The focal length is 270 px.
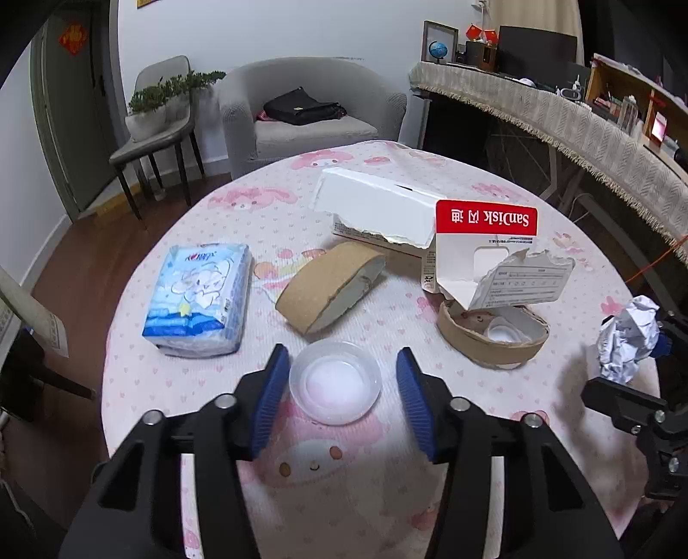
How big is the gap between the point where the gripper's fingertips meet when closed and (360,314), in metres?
0.026

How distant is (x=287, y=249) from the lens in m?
0.179

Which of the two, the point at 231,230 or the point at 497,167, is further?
the point at 497,167

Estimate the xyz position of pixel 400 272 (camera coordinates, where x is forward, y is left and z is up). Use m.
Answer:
(0.168, -0.037, 0.008)

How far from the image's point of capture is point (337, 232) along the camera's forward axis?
190 millimetres

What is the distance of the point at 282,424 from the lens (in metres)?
0.104

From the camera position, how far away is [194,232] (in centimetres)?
19.1

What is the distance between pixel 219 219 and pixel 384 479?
0.708ft

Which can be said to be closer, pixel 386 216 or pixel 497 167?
pixel 386 216

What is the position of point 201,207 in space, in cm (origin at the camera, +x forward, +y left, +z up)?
(21.5, 13.3, 7.3)

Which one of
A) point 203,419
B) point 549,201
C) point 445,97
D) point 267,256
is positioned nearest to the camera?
point 203,419

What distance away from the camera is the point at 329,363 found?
0.403ft

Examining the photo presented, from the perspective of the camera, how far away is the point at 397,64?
1126mm

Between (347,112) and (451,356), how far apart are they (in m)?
1.234

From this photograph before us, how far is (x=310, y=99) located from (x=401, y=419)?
137.0 cm

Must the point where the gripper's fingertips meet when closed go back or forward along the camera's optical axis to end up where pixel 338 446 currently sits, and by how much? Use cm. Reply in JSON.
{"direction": "back", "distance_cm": 3.2}

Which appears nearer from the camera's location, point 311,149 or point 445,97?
point 311,149

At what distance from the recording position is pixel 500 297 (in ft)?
0.347

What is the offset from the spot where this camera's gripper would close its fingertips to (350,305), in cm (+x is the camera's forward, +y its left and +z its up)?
(1.3, -0.5, 2.4)

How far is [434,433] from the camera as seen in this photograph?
0.064 metres

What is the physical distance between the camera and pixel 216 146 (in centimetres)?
129.0

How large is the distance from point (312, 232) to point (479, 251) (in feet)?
0.383

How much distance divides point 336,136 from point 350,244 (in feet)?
2.977

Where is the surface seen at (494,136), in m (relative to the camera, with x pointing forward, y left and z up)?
(1.242, -0.942, 0.918)

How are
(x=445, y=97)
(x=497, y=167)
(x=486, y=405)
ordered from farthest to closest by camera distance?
1. (x=497, y=167)
2. (x=445, y=97)
3. (x=486, y=405)

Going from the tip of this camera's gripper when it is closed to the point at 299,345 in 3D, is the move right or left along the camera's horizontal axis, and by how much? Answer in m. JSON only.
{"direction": "left", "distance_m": 0.022}

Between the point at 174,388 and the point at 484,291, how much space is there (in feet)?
0.511
